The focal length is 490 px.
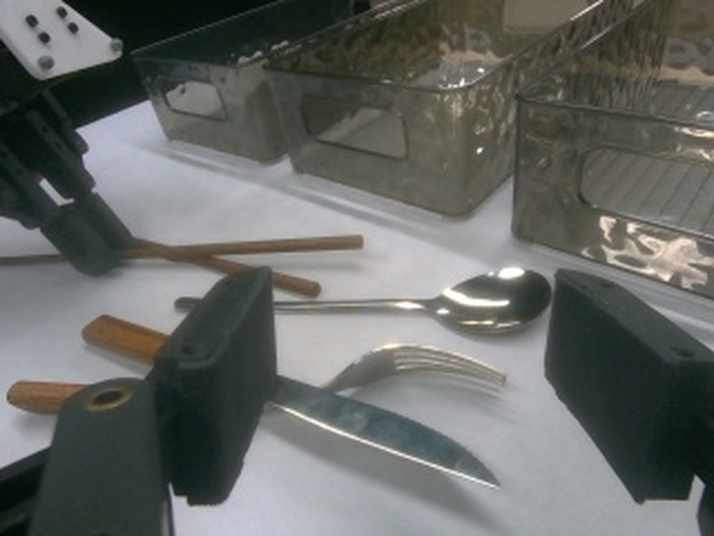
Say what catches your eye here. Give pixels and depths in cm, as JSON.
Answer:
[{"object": "knife", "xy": [364, 423], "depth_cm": 16.7}]

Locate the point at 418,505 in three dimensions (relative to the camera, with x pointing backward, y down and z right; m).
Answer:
(-0.157, 0.078, 0.020)

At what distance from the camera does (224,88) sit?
355 mm

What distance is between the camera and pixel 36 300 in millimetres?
282

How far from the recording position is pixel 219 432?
6.8cm

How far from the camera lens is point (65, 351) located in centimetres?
24.4

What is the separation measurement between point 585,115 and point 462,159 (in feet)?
0.240

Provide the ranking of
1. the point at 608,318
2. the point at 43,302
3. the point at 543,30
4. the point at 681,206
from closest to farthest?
1. the point at 608,318
2. the point at 681,206
3. the point at 43,302
4. the point at 543,30

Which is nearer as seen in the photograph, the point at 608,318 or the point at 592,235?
the point at 608,318

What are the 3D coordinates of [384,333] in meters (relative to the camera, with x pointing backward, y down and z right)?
(-0.221, 0.030, 0.013)

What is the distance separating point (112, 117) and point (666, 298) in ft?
1.808

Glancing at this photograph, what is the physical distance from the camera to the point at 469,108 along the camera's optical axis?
244 millimetres

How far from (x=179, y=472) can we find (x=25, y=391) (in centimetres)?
17.5

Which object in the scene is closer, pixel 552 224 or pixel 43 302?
pixel 552 224

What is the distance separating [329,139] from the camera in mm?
319

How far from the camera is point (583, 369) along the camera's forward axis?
0.087 meters

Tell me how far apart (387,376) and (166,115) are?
1.148 ft

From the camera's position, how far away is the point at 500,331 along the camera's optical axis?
206 mm
